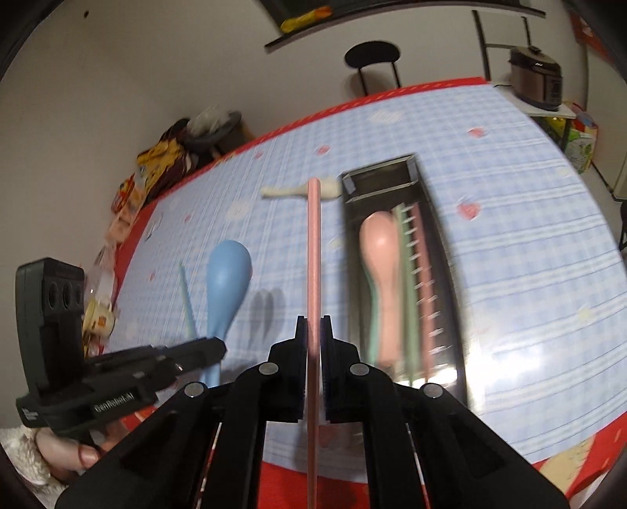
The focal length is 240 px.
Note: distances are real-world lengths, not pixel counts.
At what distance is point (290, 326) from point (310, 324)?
0.458 ft

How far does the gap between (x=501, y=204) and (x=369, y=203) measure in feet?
0.536

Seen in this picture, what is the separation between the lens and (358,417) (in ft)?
0.217

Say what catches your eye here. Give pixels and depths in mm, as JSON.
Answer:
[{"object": "black stool", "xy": [372, 59], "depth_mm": 708}, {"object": "tray", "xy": [451, 282], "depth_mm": 176}, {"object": "blue spoon", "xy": [227, 282], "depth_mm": 165}, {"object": "pink chopstick", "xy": [315, 251], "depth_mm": 143}, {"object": "pink spoon", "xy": [382, 259], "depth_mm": 219}]

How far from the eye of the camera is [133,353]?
14.7 centimetres

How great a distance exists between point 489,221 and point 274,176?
1.162 ft

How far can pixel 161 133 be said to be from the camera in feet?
3.526

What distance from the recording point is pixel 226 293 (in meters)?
0.164

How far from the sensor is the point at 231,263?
0.558ft

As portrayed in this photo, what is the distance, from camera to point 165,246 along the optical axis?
513 mm

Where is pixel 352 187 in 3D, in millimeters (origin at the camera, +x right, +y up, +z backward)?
(50, 89, -283)

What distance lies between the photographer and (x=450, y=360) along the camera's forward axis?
16.4cm

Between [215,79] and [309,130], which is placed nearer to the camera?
[309,130]

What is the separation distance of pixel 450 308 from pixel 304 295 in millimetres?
153

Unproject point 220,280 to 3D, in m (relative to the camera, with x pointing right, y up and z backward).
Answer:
(-0.066, -0.015, -0.164)

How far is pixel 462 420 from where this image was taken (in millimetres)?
49

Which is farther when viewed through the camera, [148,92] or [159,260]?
[148,92]
